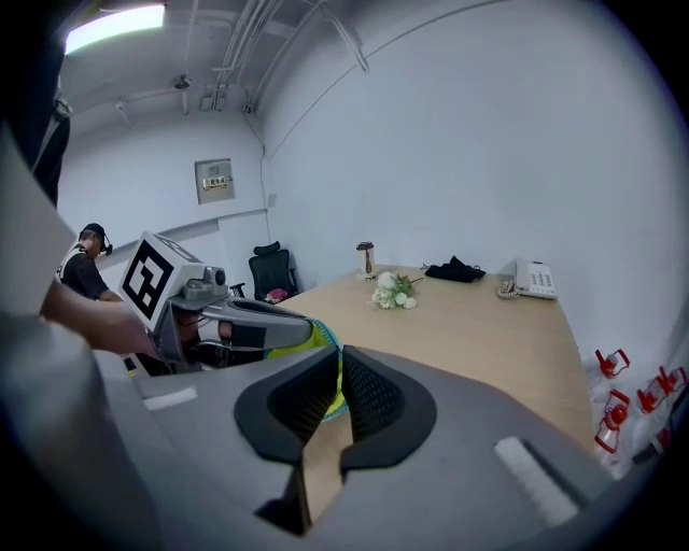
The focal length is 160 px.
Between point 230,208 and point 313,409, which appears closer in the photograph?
point 313,409

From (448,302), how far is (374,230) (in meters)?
0.692

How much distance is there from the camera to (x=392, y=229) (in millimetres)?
954

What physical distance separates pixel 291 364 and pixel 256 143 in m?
3.031

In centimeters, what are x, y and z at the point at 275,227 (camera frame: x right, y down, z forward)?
(-100.8, -61.2, 222.2)

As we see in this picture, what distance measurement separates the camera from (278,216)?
85.04 inches

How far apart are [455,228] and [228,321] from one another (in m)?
0.887

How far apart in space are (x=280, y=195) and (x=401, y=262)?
179.2 centimetres

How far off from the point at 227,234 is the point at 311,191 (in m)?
1.397

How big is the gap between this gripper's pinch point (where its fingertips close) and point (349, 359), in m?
0.015

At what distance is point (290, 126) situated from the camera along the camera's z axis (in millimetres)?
1389

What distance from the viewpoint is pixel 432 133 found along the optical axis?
603 mm

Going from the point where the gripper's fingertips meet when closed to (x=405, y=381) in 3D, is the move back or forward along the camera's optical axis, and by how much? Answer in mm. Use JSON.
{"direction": "back", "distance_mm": 43}

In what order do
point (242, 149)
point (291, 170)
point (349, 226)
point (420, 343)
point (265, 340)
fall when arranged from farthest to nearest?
point (242, 149)
point (291, 170)
point (349, 226)
point (420, 343)
point (265, 340)

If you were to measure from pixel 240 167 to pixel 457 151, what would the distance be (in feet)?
8.447

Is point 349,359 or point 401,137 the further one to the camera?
point 401,137

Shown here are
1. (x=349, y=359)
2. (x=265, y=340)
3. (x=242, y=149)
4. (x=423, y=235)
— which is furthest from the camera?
(x=242, y=149)

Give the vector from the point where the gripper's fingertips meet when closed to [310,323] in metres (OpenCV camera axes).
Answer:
(-0.028, 0.003, 0.057)

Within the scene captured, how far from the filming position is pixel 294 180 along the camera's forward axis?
1601 mm

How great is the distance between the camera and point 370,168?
3.023 ft

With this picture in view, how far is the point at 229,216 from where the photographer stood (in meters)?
1.905

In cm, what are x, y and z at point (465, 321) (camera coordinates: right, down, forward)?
(34.1, 14.5, 38.5)

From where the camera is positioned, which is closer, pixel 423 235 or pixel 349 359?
pixel 349 359

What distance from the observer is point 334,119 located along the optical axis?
978 millimetres

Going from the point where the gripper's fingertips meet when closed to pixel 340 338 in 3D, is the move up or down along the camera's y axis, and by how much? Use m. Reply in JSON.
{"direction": "down", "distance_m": 0.142}

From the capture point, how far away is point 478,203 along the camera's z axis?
0.576 meters

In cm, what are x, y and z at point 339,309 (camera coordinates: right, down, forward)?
(-1.8, 15.1, 60.5)
